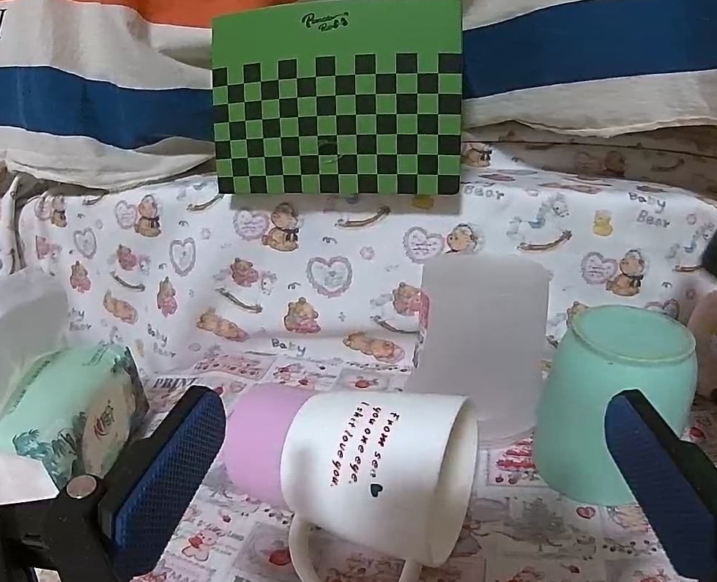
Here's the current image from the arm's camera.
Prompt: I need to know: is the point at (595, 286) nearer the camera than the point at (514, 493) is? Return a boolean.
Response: False

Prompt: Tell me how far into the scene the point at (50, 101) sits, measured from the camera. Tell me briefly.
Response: Close to 32.5 centimetres.

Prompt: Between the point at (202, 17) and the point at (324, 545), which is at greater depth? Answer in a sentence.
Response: It's the point at (202, 17).

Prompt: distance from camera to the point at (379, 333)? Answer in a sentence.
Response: The point at (379, 333) sits about 34.6 centimetres away.

